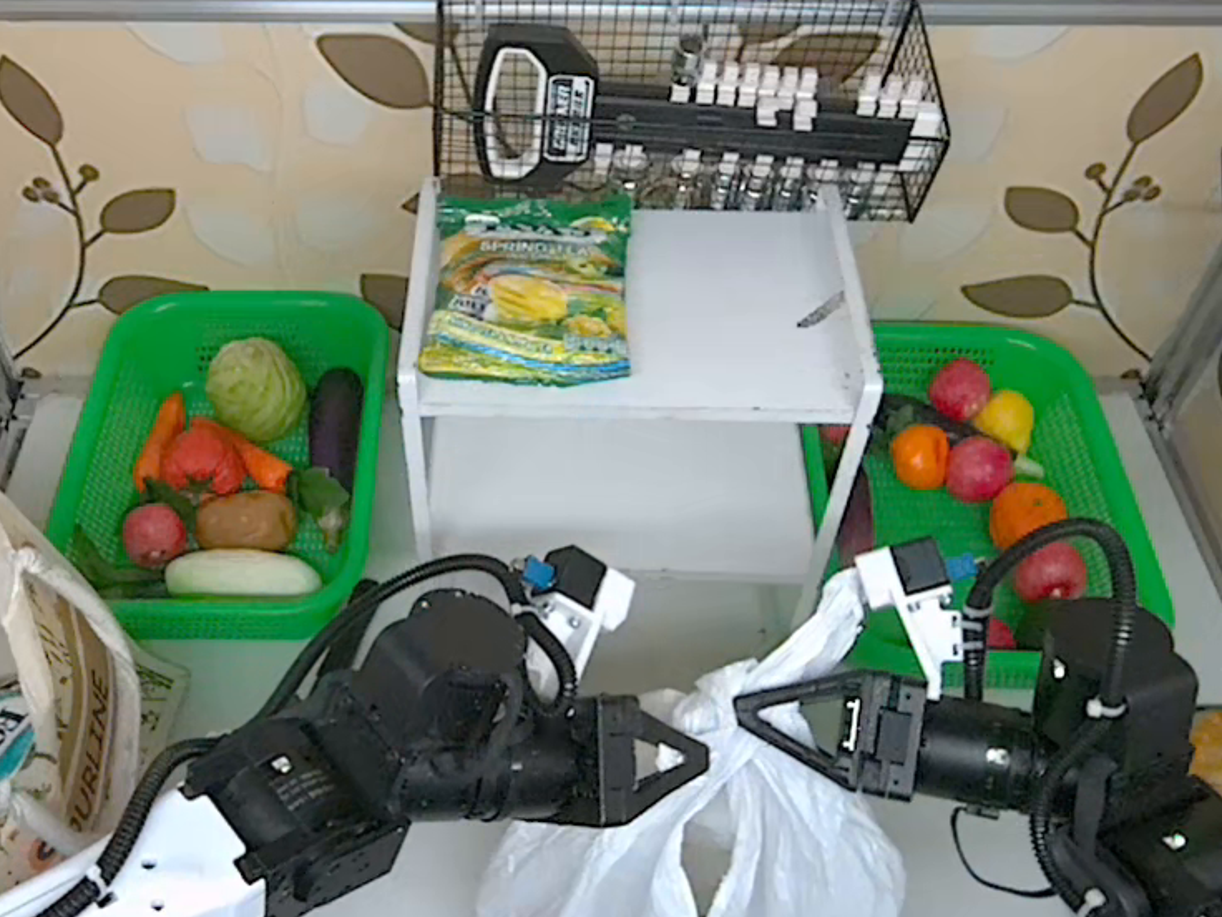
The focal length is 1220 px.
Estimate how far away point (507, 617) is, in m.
0.571
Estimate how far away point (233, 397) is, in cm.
110.4
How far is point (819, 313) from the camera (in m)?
0.808
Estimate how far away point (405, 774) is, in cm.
55.2
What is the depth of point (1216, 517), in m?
1.190
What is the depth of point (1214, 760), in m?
0.919
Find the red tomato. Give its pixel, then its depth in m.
(205, 452), 1.085 m
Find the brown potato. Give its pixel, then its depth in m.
(228, 520), 1.045 m
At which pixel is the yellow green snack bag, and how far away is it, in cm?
(530, 291), 78.4 cm
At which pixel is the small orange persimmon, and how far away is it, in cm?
(920, 452), 110.4 cm
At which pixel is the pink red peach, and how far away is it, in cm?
(980, 469), 108.8 cm
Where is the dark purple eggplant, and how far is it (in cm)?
(336, 441), 112.3 cm
